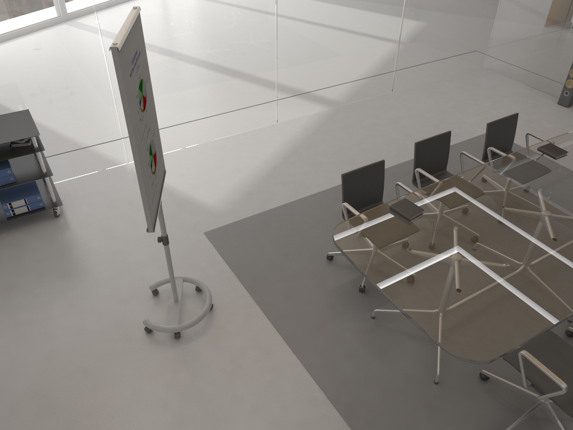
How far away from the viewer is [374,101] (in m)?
6.71

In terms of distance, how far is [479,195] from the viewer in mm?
3703

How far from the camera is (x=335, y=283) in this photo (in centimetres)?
396

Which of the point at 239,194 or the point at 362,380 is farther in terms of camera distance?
the point at 239,194

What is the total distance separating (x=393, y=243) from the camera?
3.25 m

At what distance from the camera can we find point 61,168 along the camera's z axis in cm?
502

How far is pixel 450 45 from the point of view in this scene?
7084mm

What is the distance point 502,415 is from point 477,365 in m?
0.37

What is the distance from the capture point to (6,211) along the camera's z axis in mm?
4342

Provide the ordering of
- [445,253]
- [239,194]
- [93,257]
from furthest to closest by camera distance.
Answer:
1. [239,194]
2. [93,257]
3. [445,253]

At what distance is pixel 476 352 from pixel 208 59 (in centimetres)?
399

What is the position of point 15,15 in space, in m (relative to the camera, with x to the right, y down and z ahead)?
(-2.25, -1.65, 4.13)

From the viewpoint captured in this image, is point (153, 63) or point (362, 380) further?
point (153, 63)

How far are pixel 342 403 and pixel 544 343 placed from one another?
1.27 m

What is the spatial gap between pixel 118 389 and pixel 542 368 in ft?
8.23

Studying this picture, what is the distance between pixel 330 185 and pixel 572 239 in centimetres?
235

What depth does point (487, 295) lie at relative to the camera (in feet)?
9.48

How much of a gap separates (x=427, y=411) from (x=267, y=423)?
100 cm

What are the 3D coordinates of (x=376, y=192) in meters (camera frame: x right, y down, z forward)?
(0.73, -0.18, 4.03)

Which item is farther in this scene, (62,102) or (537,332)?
(62,102)

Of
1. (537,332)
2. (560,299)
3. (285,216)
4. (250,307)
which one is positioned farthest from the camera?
(285,216)

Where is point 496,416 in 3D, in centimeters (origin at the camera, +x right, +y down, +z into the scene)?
(129, 124, 306)

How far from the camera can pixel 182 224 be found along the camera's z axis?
14.9ft
